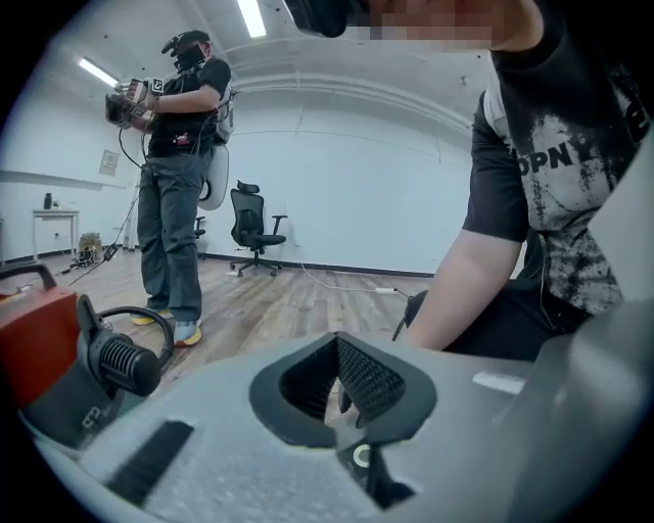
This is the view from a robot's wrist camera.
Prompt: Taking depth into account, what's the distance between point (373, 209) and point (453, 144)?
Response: Roughly 2.31 metres in a straight line.

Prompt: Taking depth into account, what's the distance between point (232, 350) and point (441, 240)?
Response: Roughly 3.07 metres in a straight line.

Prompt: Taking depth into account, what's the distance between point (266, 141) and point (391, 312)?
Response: Roughly 2.93 metres in a straight line.

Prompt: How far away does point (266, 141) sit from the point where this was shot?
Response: The depth is 2.04 metres.

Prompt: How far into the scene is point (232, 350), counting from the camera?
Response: Somewhere near 0.54 metres.

